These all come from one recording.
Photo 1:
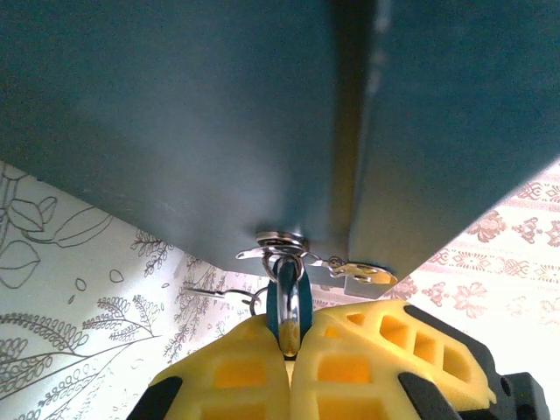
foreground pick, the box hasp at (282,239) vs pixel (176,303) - the box hasp at (282,239)
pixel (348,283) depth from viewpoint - 0.128m
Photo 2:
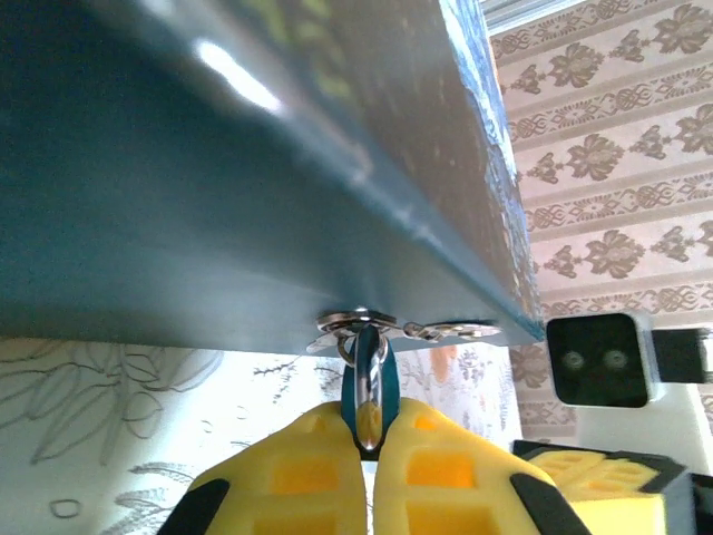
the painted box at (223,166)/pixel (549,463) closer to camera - the painted box at (223,166)
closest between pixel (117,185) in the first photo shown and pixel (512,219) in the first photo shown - pixel (117,185) in the first photo shown
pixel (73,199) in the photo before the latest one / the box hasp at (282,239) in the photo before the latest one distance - 0.050m
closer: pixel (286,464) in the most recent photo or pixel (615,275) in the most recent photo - pixel (286,464) in the most recent photo
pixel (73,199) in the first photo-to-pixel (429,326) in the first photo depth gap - 0.047m
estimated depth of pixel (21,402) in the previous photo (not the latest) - 0.074m
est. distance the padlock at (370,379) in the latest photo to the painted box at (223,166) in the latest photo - 0.056m
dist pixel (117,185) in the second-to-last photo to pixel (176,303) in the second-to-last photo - 0.082m
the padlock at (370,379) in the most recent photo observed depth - 0.080m
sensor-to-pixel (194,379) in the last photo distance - 0.107m
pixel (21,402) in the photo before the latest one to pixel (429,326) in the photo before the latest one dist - 0.124m
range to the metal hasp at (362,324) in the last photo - 0.084m
